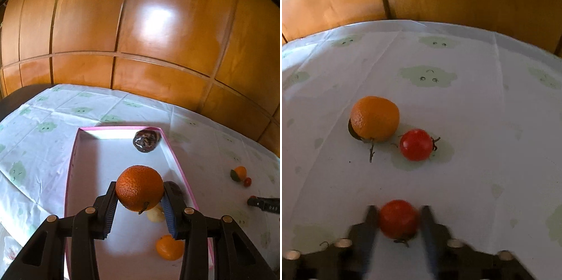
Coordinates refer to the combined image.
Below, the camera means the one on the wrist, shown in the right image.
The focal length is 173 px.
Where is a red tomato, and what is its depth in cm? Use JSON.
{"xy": [398, 217], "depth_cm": 10.5}
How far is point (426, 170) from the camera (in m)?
0.14
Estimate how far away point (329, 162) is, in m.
0.15
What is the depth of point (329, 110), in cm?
18.0
